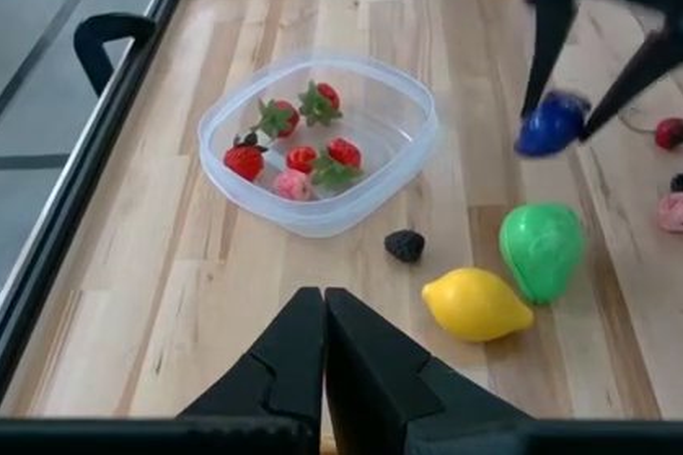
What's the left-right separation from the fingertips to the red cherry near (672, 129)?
285 mm to the right
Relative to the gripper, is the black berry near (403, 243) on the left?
no
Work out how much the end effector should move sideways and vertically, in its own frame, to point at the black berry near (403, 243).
74 mm to the right and 85 mm down
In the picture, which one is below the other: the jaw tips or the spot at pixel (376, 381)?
the spot at pixel (376, 381)
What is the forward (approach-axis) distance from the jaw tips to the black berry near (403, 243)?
~251 mm
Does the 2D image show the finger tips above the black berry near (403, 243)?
no
